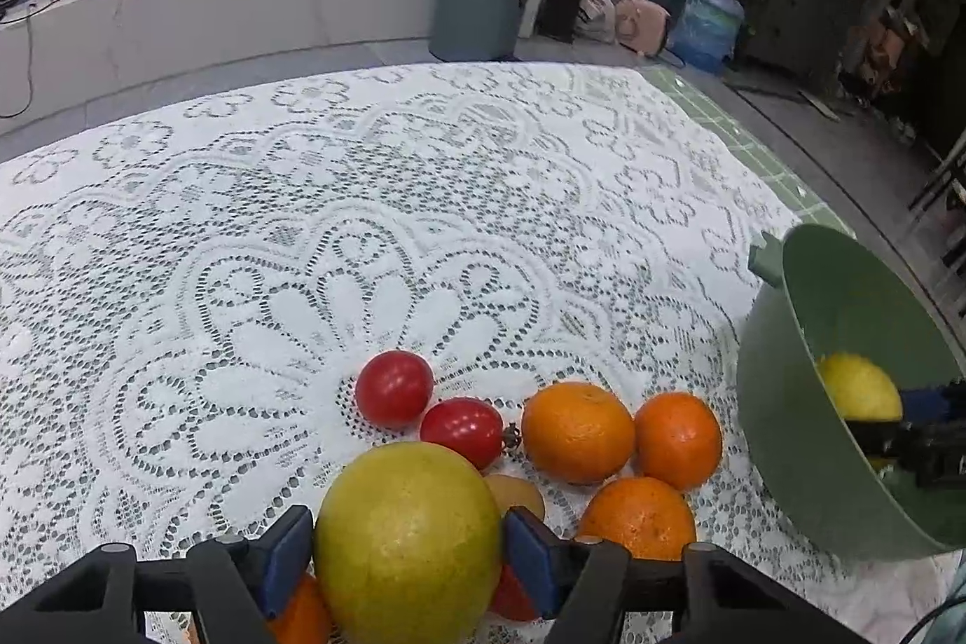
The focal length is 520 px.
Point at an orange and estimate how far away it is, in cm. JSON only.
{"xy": [579, 435], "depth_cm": 18.7}
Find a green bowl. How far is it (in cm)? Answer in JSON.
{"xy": [829, 296], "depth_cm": 25.1}
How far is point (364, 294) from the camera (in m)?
0.252
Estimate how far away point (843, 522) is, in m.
0.162
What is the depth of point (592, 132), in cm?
37.4
